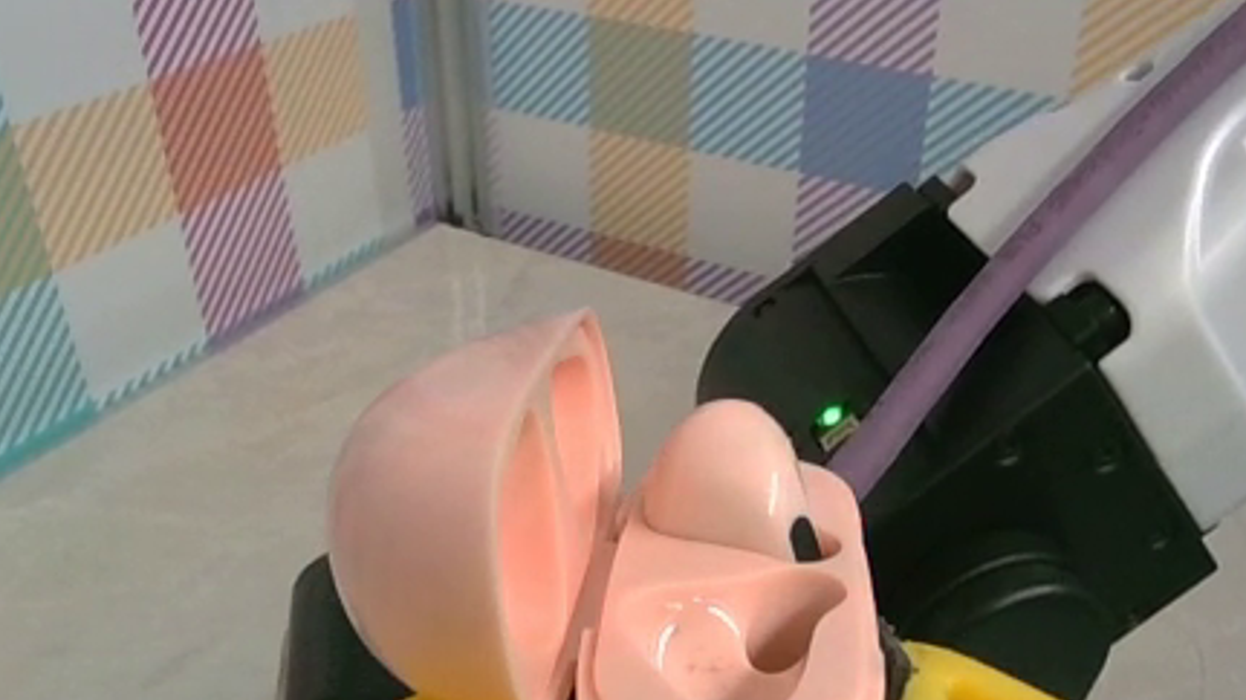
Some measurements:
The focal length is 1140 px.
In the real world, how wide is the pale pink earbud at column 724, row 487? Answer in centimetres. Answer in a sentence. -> The pale pink earbud at column 724, row 487 is approximately 1.2 centimetres in width.
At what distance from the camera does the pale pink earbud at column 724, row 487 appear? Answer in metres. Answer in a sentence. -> The z-distance from the camera to the pale pink earbud at column 724, row 487 is 0.089 metres.
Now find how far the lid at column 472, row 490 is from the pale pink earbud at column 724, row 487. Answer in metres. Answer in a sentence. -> The Euclidean distance from the pale pink earbud at column 724, row 487 to the lid at column 472, row 490 measures 0.028 metres.
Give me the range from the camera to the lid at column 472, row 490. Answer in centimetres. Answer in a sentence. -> The camera sees the lid at column 472, row 490 at a depth of 6.6 centimetres.
